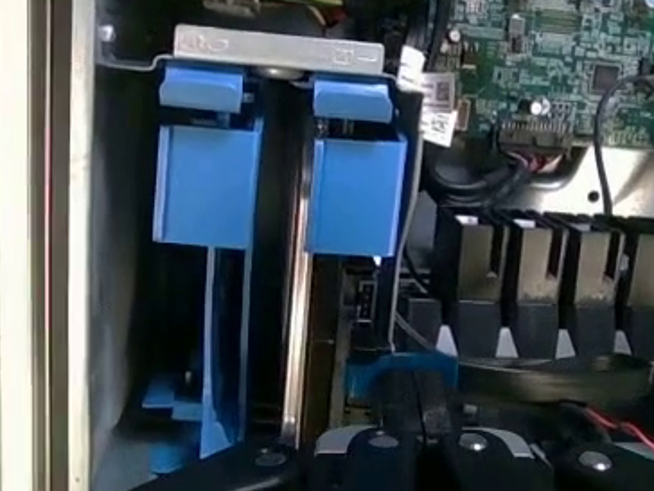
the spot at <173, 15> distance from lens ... 18.6 cm
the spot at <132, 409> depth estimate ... 21.0 cm
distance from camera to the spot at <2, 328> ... 33.5 cm
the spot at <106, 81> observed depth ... 14.1 cm
